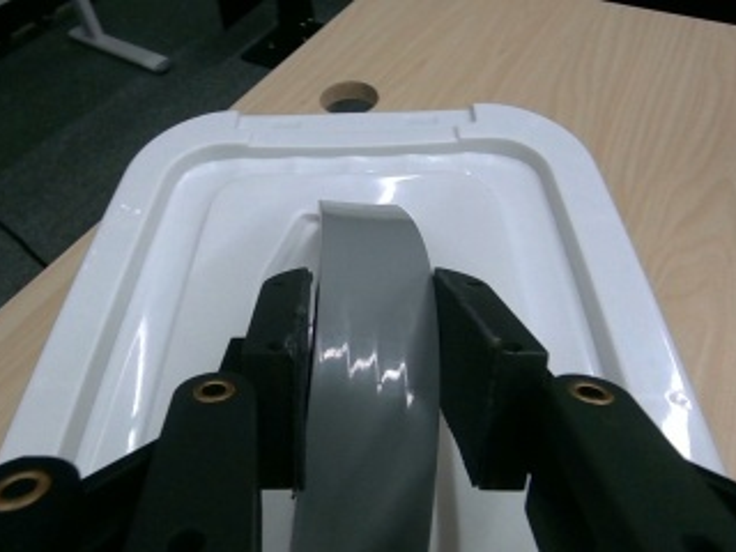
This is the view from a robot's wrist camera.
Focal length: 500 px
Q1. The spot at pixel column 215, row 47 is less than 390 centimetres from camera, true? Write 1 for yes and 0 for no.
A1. 1

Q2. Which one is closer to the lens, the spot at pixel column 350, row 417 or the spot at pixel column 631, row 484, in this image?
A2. the spot at pixel column 631, row 484

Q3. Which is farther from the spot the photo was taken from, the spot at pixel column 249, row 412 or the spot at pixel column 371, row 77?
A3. the spot at pixel column 371, row 77

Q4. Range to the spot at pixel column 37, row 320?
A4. ~29.5 centimetres

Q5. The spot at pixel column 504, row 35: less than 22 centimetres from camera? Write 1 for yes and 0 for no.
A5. 0

